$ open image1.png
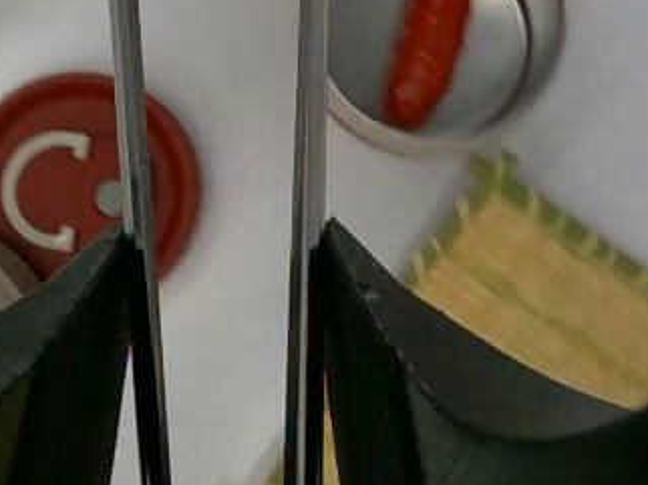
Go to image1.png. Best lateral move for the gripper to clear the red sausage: left.
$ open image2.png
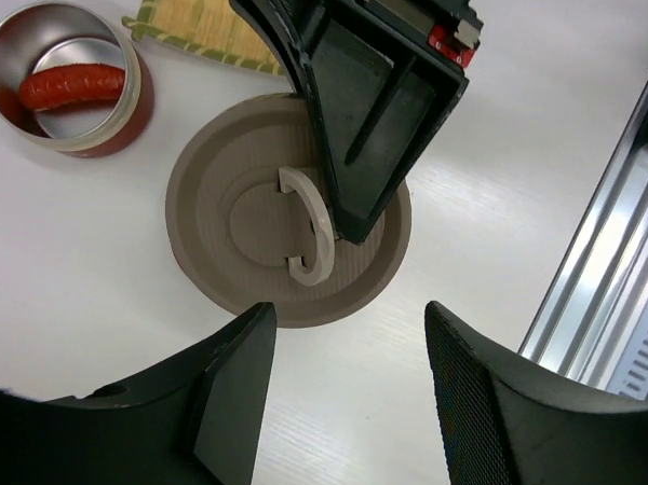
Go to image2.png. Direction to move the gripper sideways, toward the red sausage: left.
